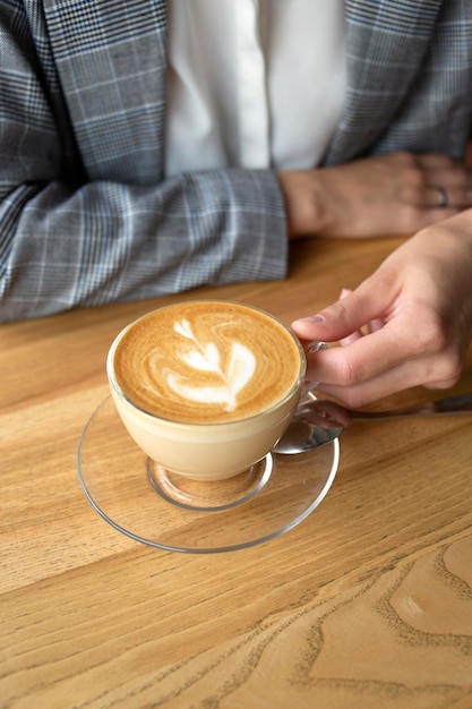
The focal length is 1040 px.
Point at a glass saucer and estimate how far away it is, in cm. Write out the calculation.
Pixel: (192, 500)
Edge pixels: (79, 479), (317, 504)
Size in pixels = √((317 − 79)² + (504 − 479)²) = 239 px
Actual size ≈ 13.0 cm
Depth = focal length × actual size ÷ size in pixels = 1040 × 13.0 ÷ 239 = 56.6 cm
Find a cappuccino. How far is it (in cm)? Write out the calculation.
Pixel: (206, 386)
Edge pixels: (111, 386), (301, 384)
Size in pixels = √((301 − 111)² + (386 − 384)²) = 190 px
Actual size ≈ 10.0 cm
Depth = focal length × actual size ÷ size in pixels = 1040 × 10.0 ÷ 190 = 54.7 cm
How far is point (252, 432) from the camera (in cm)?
52.2
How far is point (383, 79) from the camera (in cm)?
76.1
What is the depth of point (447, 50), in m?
0.778
